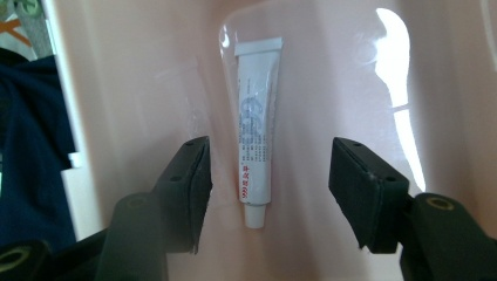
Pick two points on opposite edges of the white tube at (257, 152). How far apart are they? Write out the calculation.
True span ≈ 12.9 cm
Opposite edges: (257, 40), (257, 227)
Span in pixels = 227 − 40 = 187 px
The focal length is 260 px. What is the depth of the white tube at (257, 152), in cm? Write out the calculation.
Depth = focal length × true span ÷ span in pixels = 260 × 12.9 ÷ 187 = 17.9 cm
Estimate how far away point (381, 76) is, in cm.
16.3
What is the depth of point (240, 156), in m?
0.174
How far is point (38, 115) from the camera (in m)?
0.270
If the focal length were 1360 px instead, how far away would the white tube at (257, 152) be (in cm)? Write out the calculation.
Depth = focal length × true span ÷ span in pixels = 1360 × 12.9 ÷ 187 = 93.8 cm
